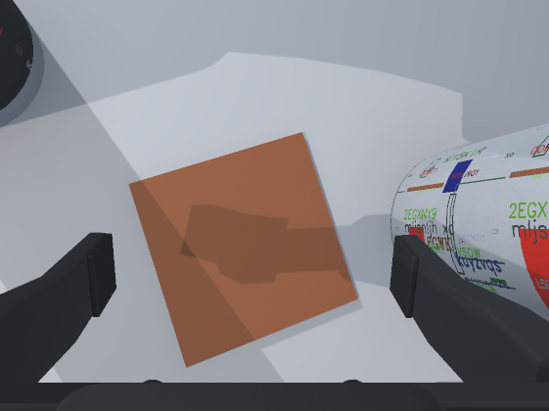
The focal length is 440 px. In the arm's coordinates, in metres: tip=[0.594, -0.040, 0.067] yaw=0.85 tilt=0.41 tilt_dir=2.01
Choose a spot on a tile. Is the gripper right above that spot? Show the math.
Tile: at (242, 246)
Spot straight below the gripper: (235, 252)
Offset right in the image ≈ 0.003 m
Offset up in the image ≈ 0.003 m
Image right, in the arm's axes = (cos(yaw), sin(yaw)) = (cos(0.85), sin(0.85)) = (0.660, 0.751)
Image up, in the arm's axes = (-sin(yaw), cos(yaw)) = (-0.751, 0.660)
Move = offset right × image right + offset up × image up = 0.003 × (0.660, 0.751) + 0.003 × (-0.751, 0.660) = (0.000, 0.004) m
Target = tip + move = (0.594, -0.040) + (0.000, 0.004) = (0.594, -0.036) m
Length of the move = √(0.000² + 0.004²) = 0.004 m
Lined up (within 0.02 m)? 0.004 < 0.02, so yes
